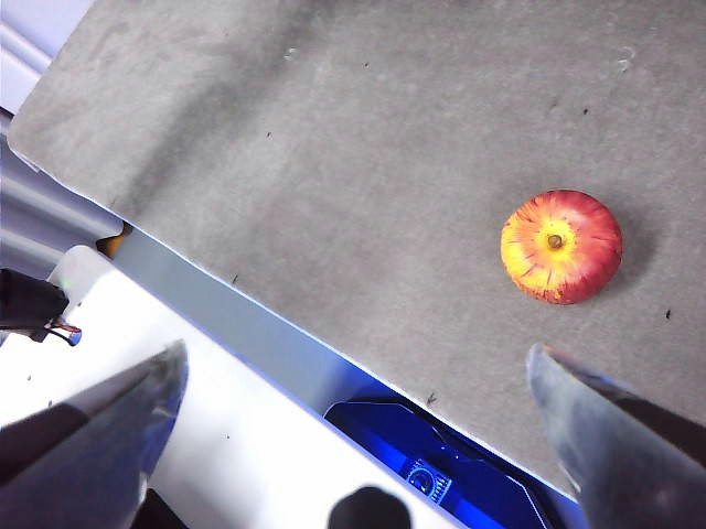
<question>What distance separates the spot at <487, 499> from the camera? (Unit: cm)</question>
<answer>In this image, the depth of the spot at <487, 499> is roughly 90.7 cm.</answer>
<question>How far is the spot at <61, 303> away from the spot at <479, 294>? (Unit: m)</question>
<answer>Measured point to point, the spot at <61, 303> and the spot at <479, 294> are 0.448 m apart.</answer>
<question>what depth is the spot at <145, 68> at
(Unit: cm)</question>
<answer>Measured from the camera, the spot at <145, 68> is 66.2 cm away.</answer>
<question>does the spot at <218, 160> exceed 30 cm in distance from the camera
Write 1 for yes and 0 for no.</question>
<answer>1</answer>
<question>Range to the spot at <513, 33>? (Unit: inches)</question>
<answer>The depth of the spot at <513, 33> is 17.3 in.</answer>
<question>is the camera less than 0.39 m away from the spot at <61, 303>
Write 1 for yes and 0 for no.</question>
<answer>0</answer>
